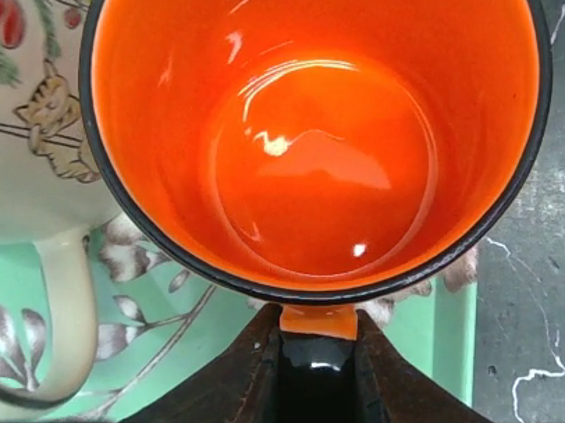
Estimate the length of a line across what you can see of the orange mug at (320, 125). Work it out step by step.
True span: about 8.3 cm
Edges: (86, 125), (544, 125)
Span in pixels = 544 - 86 = 458 px
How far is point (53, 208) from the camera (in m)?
0.171
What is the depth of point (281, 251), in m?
0.147
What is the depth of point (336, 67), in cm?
14.7
